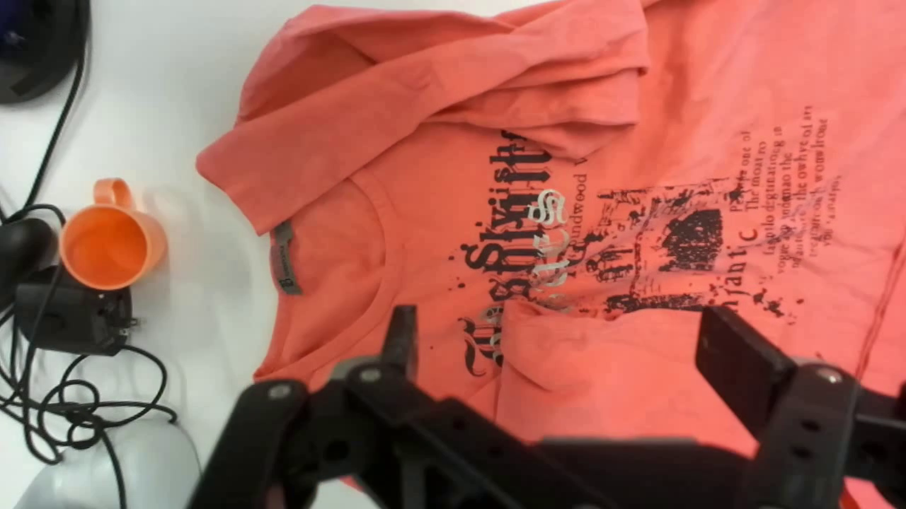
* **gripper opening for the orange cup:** 0.061 m.
